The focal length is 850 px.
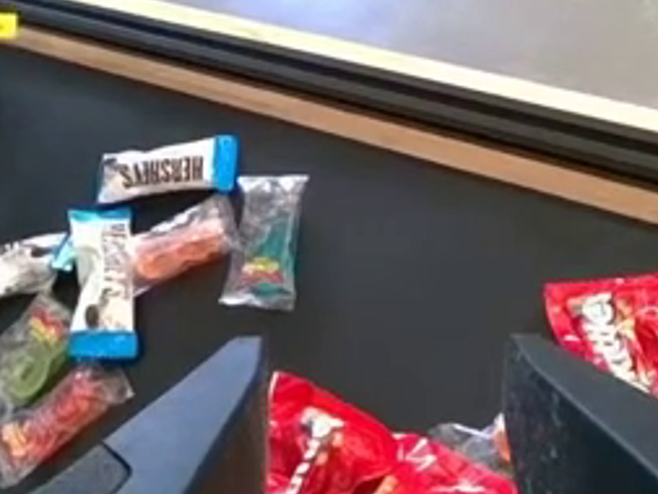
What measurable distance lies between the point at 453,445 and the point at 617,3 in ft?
4.45

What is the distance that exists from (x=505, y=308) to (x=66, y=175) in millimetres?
278

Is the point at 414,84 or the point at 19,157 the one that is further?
the point at 19,157

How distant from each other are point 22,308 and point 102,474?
42.7cm

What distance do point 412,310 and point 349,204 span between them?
0.231ft

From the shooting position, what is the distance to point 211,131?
48.7cm

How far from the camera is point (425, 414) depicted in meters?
0.37

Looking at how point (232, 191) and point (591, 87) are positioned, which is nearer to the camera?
point (232, 191)

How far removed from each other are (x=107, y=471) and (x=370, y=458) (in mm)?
298

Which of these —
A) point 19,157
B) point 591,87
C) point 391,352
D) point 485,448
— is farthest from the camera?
point 591,87

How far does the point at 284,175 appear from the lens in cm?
45.5

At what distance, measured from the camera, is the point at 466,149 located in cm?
42.6

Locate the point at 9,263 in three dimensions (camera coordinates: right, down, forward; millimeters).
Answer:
(-179, 9, 467)

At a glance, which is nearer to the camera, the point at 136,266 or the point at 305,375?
the point at 305,375

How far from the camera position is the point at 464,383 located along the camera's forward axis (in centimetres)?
37.0

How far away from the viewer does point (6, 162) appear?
1.724ft

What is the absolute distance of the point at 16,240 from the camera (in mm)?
491

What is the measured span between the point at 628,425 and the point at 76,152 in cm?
47.6

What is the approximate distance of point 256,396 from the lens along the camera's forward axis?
0.284ft

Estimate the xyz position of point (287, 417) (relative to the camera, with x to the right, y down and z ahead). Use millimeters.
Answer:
(-19, 76, 376)

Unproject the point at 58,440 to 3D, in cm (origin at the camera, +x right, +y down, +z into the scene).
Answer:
(-13.4, 9.5, 41.4)

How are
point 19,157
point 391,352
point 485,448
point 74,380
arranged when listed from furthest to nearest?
point 19,157, point 74,380, point 391,352, point 485,448

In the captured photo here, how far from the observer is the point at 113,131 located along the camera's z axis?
1.676 feet
